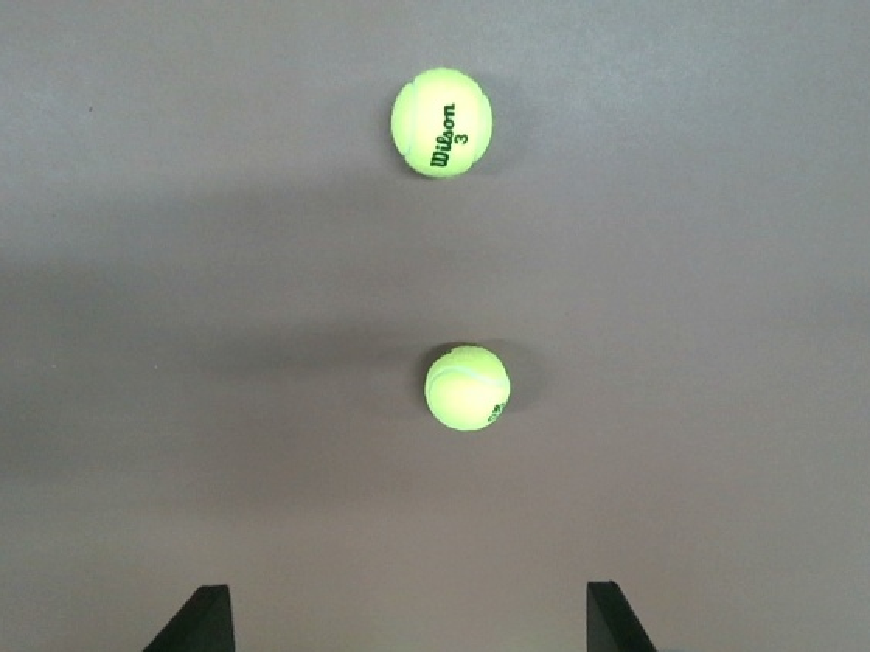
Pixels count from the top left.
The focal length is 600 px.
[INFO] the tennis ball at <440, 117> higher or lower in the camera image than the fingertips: higher
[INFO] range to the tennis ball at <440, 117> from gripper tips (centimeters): 31.6
